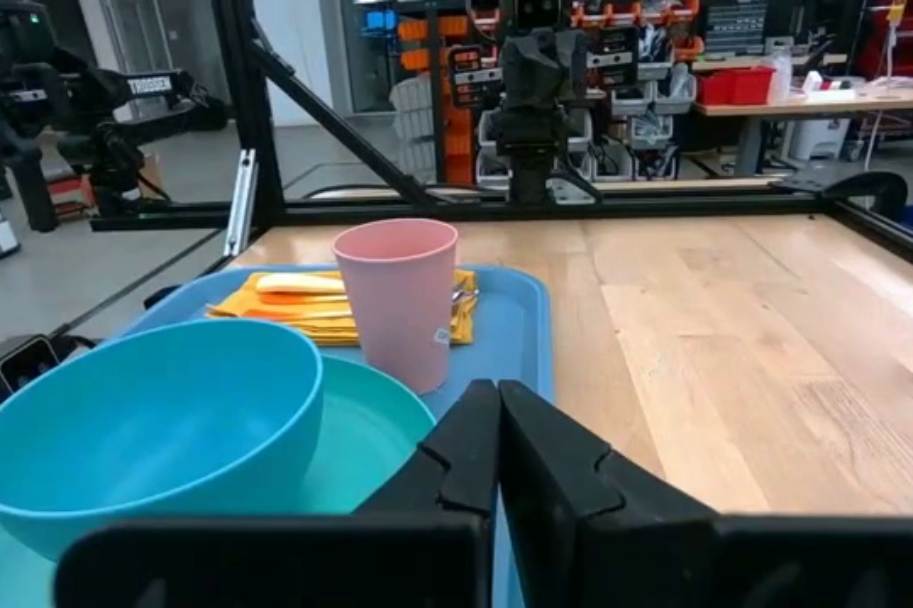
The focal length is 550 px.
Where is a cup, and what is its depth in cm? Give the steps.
Location: (400, 348)
Endpoints: (349, 300), (452, 308)
Size in the image = sqrt((452 - 349)^2 + (308 - 300)^2) = 103 px
Actual size ≈ 6.6 cm
Depth = focal length * actual size / size in the image = 550 * 6.6 / 103 = 35.2 cm
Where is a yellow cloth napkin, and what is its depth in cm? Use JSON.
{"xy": [332, 331], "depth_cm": 46.2}
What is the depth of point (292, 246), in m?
0.693
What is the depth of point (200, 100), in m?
0.880
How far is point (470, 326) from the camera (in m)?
0.465
